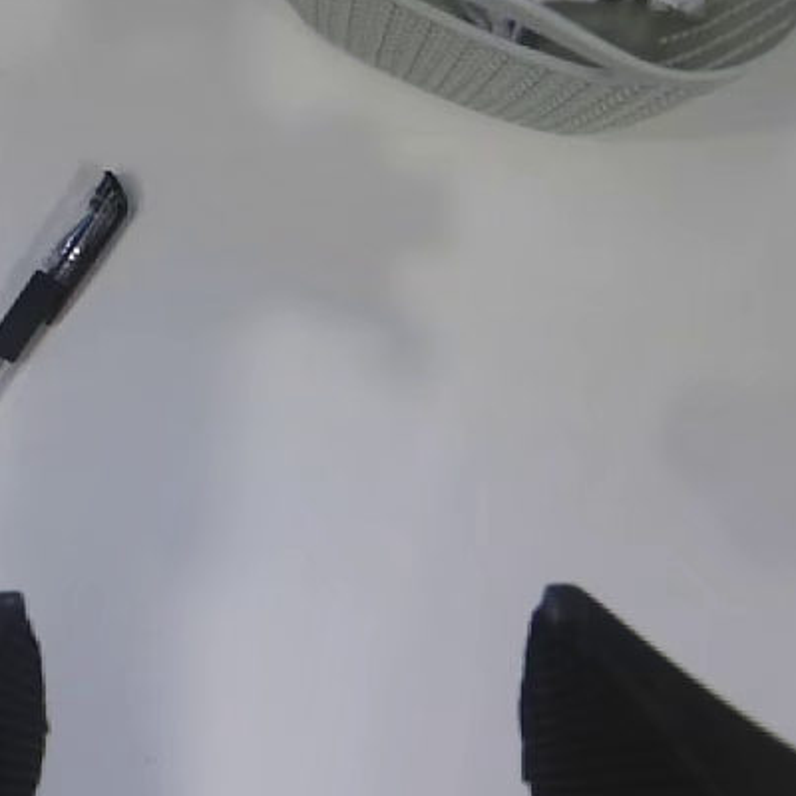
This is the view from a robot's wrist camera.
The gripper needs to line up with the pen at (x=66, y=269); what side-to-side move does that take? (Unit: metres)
0.063m to the left.
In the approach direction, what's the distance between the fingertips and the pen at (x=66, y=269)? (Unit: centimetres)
20.0cm.
